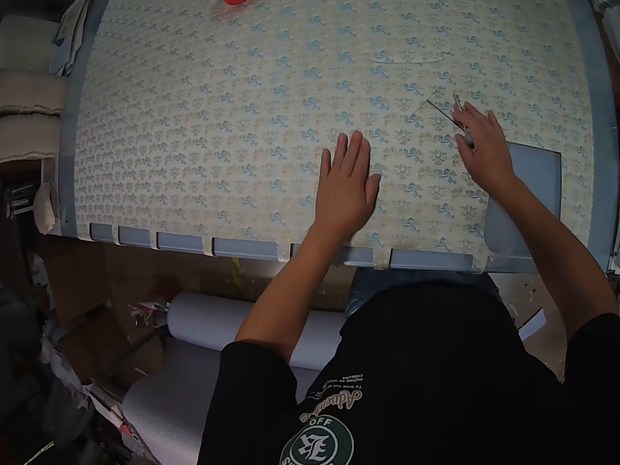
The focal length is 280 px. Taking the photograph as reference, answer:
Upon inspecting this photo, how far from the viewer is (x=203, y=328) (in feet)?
5.156

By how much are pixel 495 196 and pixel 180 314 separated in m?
1.680

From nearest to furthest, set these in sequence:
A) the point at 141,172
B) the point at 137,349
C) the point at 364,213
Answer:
the point at 364,213
the point at 141,172
the point at 137,349

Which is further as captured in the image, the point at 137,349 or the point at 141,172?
the point at 137,349

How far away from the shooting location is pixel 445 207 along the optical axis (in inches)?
17.88

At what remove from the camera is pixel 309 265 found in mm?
419

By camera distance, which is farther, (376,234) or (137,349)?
(137,349)

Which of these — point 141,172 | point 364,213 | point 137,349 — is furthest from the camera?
point 137,349

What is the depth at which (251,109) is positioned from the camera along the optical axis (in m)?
0.512

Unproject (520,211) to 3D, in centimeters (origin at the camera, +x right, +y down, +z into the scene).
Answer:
(32.2, -3.5, 34.3)

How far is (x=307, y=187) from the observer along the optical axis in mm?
515

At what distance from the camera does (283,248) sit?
54.6 centimetres

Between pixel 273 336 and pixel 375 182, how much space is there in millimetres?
303

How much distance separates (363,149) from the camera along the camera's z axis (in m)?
0.463

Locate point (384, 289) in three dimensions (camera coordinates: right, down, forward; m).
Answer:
(0.151, 0.118, 0.555)

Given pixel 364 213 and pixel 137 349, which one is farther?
pixel 137 349

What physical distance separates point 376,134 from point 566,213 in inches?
16.25

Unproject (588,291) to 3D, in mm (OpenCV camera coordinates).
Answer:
(358, 77, 221)

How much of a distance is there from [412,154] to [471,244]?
0.196 metres

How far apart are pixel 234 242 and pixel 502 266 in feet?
1.818

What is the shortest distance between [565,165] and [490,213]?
202 mm

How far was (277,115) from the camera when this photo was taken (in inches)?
19.75

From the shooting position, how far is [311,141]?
493 millimetres
